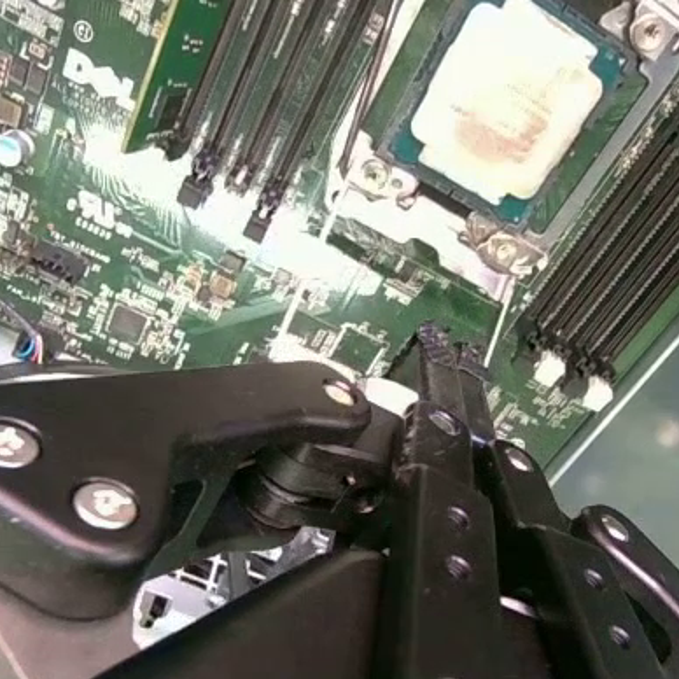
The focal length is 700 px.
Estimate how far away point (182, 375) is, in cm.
9.7
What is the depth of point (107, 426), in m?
0.080
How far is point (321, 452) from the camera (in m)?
0.107
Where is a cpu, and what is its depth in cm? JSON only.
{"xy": [511, 112], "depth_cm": 19.2}
